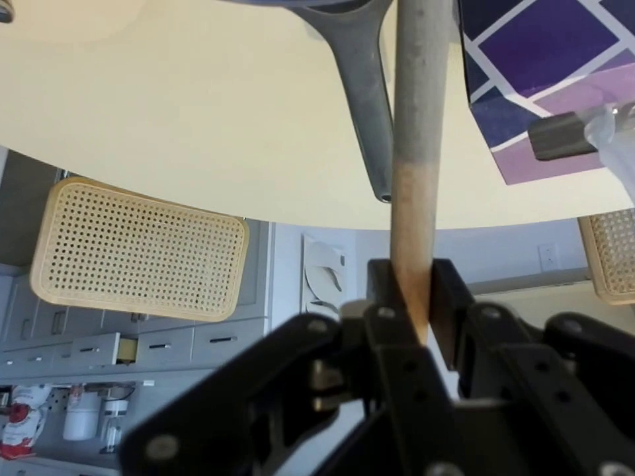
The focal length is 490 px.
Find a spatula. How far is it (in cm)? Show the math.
Position in the image: (417, 205)
Edge pixels: (393, 171), (439, 172)
Size in pixels = sqrt((439 - 393)**2 + (172 - 171)**2) = 46 px
Physical size ~ 1.4 cm
Depth = focal length * physical size / size in pixels = 490 * 1.4 / 46 = 14.9 cm
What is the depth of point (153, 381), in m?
2.384
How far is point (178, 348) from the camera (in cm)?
227.1
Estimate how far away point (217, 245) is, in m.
1.183
